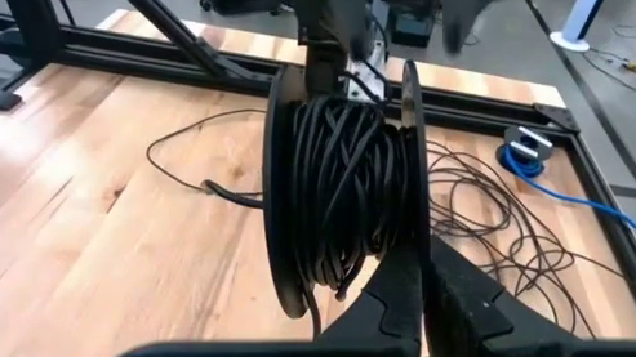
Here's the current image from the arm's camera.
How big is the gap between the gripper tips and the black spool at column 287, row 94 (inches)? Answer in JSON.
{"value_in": 2.3}

